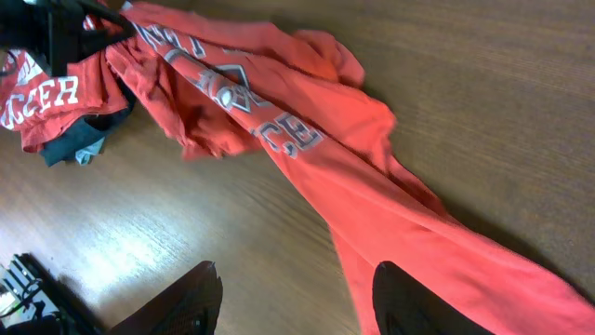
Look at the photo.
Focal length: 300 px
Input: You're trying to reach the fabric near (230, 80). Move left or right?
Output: left
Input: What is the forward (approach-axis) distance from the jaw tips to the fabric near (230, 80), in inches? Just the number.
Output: 13.3
